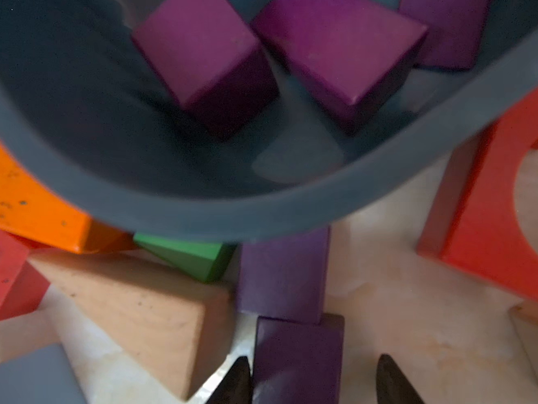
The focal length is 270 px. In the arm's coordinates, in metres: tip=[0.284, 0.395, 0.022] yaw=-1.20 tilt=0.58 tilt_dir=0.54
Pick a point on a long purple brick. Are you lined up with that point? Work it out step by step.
Long purple brick: pixel (296, 376)
Where the gripper would land: (311, 373)
Error right in the picture ≈ -0.003 m
Error up in the picture ≈ 0.002 m
Picture right, in the arm's axes = (cos(yaw), sin(yaw)) = (cos(-1.20), sin(-1.20)) = (0.362, -0.932)
Picture up, in the arm's axes = (-sin(yaw), cos(yaw)) = (0.932, 0.362)
Move = error right × picture right + error up × picture up = -0.003 × (0.362, -0.932) + 0.002 × (0.932, 0.362) = (0.001, 0.004) m
New position = tip + move = (0.284, 0.395) + (0.001, 0.004) = (0.285, 0.399) m
Distance to move = √(0.001² + 0.004²) = 0.004 m
Lined up (within 0.02 m)? 0.004 < 0.02, so yes
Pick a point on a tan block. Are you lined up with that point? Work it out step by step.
Tan block: pixel (168, 317)
Where the gripper would land: (311, 373)
Error right in the picture ≈ -0.038 m
Error up in the picture ≈ 0.021 m
Picture right, in the arm's axes = (cos(yaw), sin(yaw)) = (cos(-1.20), sin(-1.20)) = (0.362, -0.932)
Picture up, in the arm's axes = (-sin(yaw), cos(yaw)) = (0.932, 0.362)
Move = error right × picture right + error up × picture up = -0.038 × (0.362, -0.932) + 0.021 × (0.932, 0.362) = (0.006, 0.043) m
New position = tip + move = (0.284, 0.395) + (0.006, 0.043) = (0.290, 0.438) m
Distance to move = √(0.006² + 0.043²) = 0.043 m
Lined up (within 0.02 m)? 0.043 ≥ 0.02, so no
